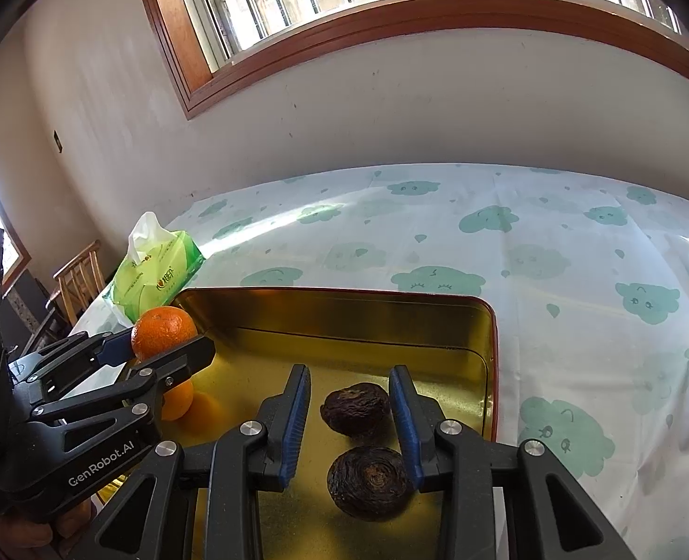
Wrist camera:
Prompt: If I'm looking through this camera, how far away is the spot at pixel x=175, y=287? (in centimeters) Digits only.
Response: 31.2

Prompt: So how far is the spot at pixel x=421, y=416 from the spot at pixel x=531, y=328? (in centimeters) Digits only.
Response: 12.4

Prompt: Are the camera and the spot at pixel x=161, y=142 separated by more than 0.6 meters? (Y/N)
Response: Y.

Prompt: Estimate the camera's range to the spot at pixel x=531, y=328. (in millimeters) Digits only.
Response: 157

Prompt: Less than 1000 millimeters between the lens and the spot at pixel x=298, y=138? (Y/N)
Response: Y.

